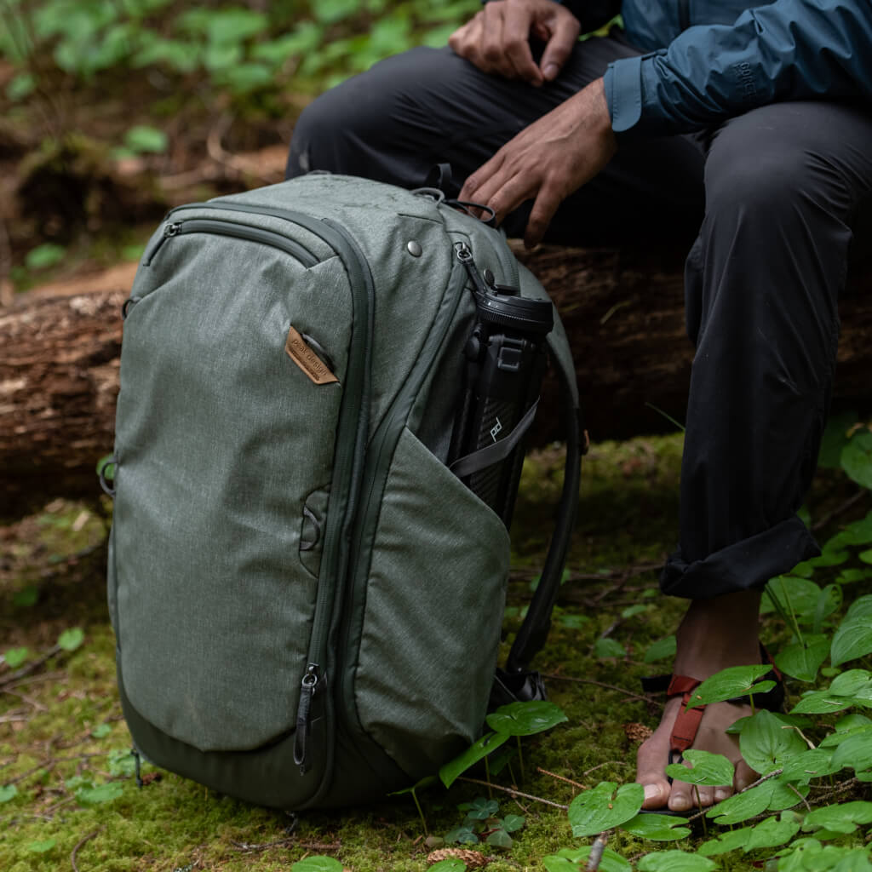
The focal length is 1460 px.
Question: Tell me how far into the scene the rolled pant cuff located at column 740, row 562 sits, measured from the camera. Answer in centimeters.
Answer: 126cm.

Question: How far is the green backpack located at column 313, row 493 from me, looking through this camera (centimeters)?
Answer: 126cm.

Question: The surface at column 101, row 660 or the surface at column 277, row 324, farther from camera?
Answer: The surface at column 101, row 660.

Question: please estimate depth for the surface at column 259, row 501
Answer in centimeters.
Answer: 128cm.

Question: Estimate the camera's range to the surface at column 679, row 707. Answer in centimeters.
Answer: 132cm.

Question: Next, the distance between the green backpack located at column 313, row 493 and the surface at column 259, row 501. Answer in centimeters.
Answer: 5cm.

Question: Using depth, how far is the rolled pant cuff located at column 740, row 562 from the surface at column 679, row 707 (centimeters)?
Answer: 15cm.

